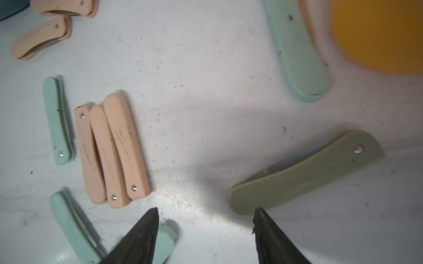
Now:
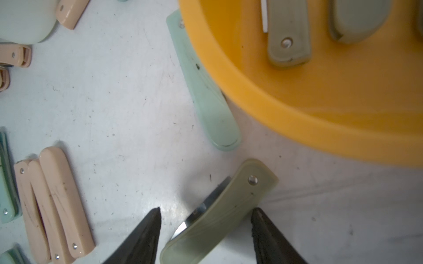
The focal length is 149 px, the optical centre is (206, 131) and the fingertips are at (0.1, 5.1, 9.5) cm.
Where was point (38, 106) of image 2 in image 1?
[100, 56]
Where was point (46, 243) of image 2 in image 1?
[103, 185]
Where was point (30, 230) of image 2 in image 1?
[87, 172]
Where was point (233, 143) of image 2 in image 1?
[323, 92]
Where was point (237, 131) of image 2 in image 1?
[327, 81]
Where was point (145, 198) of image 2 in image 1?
[211, 148]
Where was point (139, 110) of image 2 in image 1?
[212, 63]
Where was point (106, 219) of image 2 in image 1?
[166, 166]
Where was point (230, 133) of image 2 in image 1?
[320, 82]
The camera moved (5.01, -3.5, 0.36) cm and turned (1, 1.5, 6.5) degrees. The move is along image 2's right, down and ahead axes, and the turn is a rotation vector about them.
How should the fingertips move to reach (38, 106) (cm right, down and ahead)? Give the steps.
Match in image 1: (100, 56)
Lens distortion: small
Corrected for the turn = (100, 56) rotated by (-1, -1.5, -6.5) degrees = (87, 71)
Shift in x = 87 - 38 = 49 px
Pixels from centre = 87 - 206 = -119 px
Depth = (focal length * move right - pixels from centre * move ahead) / shift = (149 * 5.01 - (-119) * 0.36) / 49 = (746.49 - (-42.84)) / 49 = 789.33 / 49 = 16.1 cm
Right of the camera ≈ -18.3 cm
Down from the camera ≈ -2.6 cm
From the fingertips = (right, down, depth) - fingertips = (-18.3, -2.6, 16.1) - (0.1, 5.1, 9.5) = (-18.4, -7.7, 6.6) cm
Is that point where the fingertips would close? no
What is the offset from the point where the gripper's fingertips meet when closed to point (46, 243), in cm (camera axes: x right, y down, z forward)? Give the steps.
Match in image 1: (103, 185)
Lens distortion: small
Corrected for the turn = (103, 185) rotated by (-1, -1.5, -6.5) degrees = (104, 201)
Shift in x = 104 - 46 = 58 px
Pixels from centre = 104 - 206 = -102 px
Depth = (focal length * move right - pixels from centre * move ahead) / shift = (149 * 5.01 - (-102) * 0.36) / 58 = (746.49 - (-36.72)) / 58 = 783.21 / 58 = 13.5 cm
Right of the camera ≈ -14.6 cm
Down from the camera ≈ 9.6 cm
From the fingertips = (right, down, depth) - fingertips = (-14.6, 9.6, 13.5) - (0.1, 5.1, 9.5) = (-14.7, 4.5, 4.0) cm
Is that point where the fingertips would close? no
